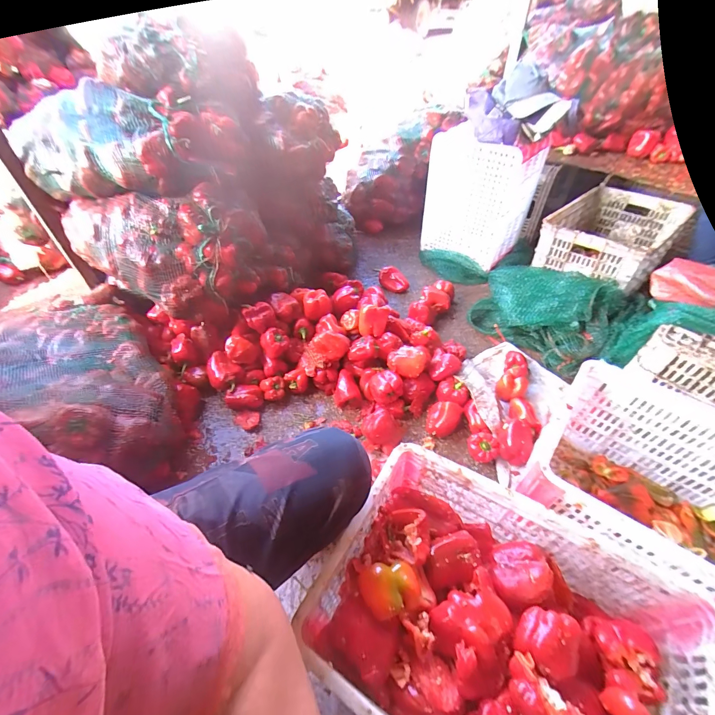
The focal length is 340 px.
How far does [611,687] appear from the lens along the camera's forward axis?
0.469 metres

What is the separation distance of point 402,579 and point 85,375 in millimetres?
859

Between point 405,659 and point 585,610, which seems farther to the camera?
point 585,610

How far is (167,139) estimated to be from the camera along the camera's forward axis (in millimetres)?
811

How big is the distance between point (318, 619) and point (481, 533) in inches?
13.31

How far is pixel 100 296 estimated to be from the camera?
110.8 cm

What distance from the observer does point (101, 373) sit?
88.0 centimetres

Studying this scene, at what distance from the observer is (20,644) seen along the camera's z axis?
0.337ft

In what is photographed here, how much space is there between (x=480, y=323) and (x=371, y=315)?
0.488 meters

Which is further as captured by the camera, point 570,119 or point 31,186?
point 570,119

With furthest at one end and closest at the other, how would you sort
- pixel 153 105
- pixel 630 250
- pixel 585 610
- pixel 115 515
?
pixel 630 250 → pixel 153 105 → pixel 585 610 → pixel 115 515

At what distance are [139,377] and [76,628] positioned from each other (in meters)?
0.897

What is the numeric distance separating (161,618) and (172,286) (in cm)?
90.0

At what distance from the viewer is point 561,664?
0.462m

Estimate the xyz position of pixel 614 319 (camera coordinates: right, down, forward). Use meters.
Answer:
(0.833, -0.121, 1.098)

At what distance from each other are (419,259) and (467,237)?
0.782 ft

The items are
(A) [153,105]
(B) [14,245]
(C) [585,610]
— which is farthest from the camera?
(B) [14,245]

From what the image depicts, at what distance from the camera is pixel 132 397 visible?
810mm

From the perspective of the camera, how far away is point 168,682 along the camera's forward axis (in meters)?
0.161

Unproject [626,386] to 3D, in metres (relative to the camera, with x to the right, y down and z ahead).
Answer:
(0.608, 0.067, 0.763)

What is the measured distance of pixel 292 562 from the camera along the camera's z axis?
1.359ft

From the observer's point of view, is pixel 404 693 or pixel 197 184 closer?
pixel 404 693

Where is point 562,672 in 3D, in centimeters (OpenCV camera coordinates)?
(28.3, 43.3, 46.1)
